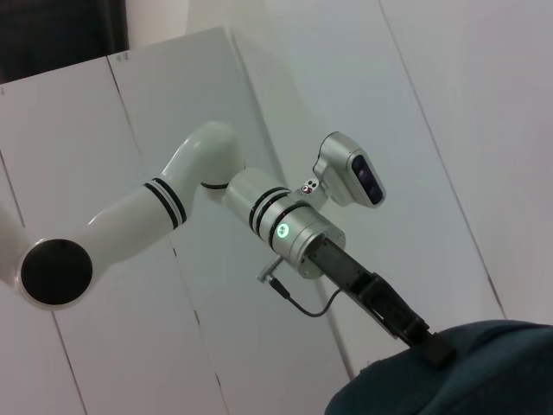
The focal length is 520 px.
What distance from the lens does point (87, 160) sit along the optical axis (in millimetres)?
1627

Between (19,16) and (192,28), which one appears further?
(19,16)

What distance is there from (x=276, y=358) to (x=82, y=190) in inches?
31.73

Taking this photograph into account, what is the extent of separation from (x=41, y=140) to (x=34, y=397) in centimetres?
76.5

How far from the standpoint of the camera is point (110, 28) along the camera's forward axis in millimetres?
4549

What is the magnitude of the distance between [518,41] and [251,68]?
1093mm

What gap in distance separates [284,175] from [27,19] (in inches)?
139.86

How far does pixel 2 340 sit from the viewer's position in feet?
5.100

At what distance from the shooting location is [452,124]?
2.484 ft

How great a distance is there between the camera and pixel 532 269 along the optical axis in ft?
2.293

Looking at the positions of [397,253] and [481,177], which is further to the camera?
[397,253]

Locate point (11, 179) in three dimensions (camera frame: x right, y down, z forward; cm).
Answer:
(-81.5, -9.2, 158.9)

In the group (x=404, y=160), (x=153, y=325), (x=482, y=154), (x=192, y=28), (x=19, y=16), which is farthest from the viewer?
(x=19, y=16)

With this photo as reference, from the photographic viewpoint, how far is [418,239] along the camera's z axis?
958 mm

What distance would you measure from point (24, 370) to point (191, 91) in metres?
0.984

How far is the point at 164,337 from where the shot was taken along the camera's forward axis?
1.640 m

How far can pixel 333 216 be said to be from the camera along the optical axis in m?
1.324

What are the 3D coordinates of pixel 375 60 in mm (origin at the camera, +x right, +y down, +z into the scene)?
(158, -254, 897)

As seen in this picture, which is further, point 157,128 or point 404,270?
point 157,128

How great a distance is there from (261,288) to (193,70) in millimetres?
737

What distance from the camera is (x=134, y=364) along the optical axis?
1.618 metres

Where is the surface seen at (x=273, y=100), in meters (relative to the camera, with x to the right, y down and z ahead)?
(-0.026, -0.314, 1.504)

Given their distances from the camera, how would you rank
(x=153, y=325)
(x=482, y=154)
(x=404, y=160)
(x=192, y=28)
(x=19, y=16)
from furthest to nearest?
(x=19, y=16)
(x=192, y=28)
(x=153, y=325)
(x=404, y=160)
(x=482, y=154)
